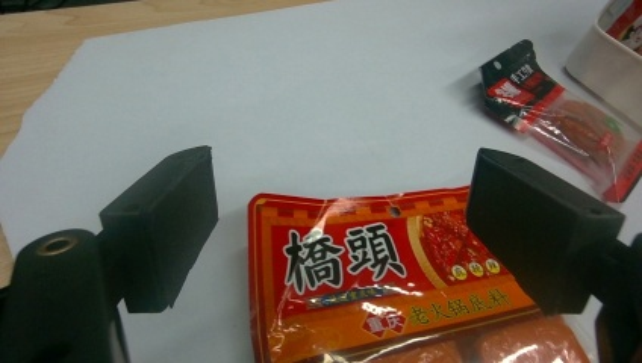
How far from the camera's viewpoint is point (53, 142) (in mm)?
191

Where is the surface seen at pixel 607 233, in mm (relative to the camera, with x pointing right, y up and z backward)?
(60, -11, -68)

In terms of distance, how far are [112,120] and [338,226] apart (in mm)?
158

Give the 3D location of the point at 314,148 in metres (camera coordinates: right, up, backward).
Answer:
(-0.005, 0.023, -0.227)

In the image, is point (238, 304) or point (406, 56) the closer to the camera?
point (238, 304)

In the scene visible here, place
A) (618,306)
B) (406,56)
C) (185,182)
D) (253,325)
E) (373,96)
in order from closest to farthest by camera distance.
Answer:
(618,306), (185,182), (253,325), (373,96), (406,56)

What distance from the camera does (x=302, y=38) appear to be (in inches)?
11.73

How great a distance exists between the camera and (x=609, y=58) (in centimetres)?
31.0

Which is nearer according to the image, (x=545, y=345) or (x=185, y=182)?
(x=185, y=182)

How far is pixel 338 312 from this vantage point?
0.516ft

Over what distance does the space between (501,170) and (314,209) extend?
0.113 metres

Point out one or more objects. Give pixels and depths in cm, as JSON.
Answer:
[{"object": "large orange packet", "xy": [379, 303], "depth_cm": 16.4}, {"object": "cream tray", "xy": [606, 52], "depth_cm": 31.1}, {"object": "small sachet", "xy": [554, 114], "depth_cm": 27.3}]

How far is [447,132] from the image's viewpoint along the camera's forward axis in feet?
0.865

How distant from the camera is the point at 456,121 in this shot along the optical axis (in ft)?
0.897

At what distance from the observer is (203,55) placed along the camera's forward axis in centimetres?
26.0

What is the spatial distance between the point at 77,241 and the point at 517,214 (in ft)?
0.326

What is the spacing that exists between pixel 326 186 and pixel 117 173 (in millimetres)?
123

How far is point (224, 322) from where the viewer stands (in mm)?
155
